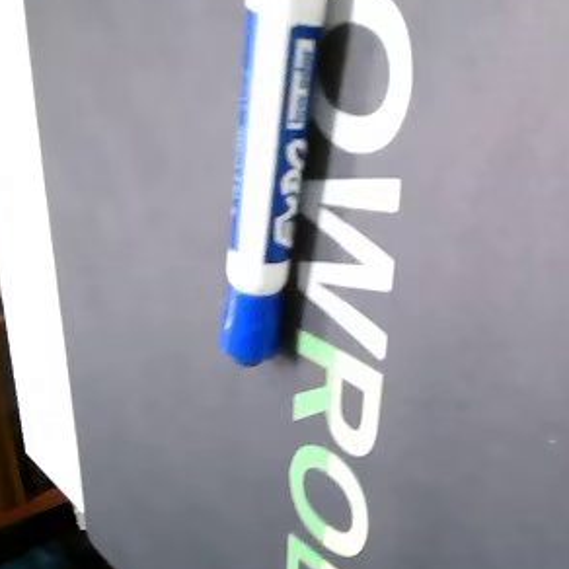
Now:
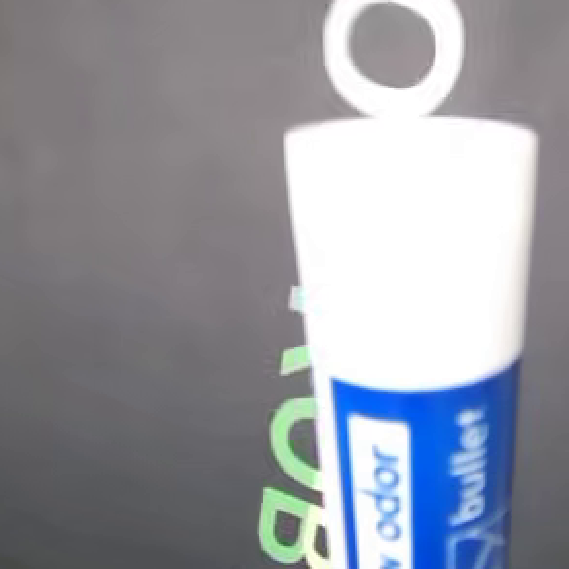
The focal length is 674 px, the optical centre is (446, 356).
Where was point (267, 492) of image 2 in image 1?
[291, 539]
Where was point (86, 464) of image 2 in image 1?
[174, 484]
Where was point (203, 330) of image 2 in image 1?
[236, 367]
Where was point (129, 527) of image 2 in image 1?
[203, 549]
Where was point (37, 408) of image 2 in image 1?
[143, 427]
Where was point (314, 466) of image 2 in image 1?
[324, 521]
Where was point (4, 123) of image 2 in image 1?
[110, 175]
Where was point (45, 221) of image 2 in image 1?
[137, 260]
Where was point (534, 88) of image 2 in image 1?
[481, 101]
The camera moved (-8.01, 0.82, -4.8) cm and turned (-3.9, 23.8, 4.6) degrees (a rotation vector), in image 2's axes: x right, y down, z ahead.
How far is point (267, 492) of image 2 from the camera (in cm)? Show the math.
Match in image 1: (291, 539)
Lens distortion: small
Corrected for the turn = (291, 539) rotated by (3.9, -23.8, -4.6) degrees = (-32, 549)
Shift in x = -32 - 267 = -299 px
Pixels from centre = -32 - 446 = -478 px
Depth = (focal length * move right - pixels from centre * move ahead) / shift = (674 * (-8.01) - (-478) * (-4.8)) / (-299) = (-5398.74 - 2294.4) / (-299) = -7693.14 / (-299) = 25.7 cm
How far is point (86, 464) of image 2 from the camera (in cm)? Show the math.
Match in image 1: (174, 484)
Lens distortion: small
Corrected for the turn = (174, 484) rotated by (3.9, -23.8, -4.6) degrees = (-223, 511)
Shift in x = -223 - 86 = -309 px
Pixels from centre = -223 - 446 = -669 px
Depth = (focal length * move right - pixels from centre * move ahead) / shift = (674 * (-8.01) - (-669) * (-4.8)) / (-309) = (-5398.74 - 3211.2) / (-309) = -8609.94 / (-309) = 27.9 cm
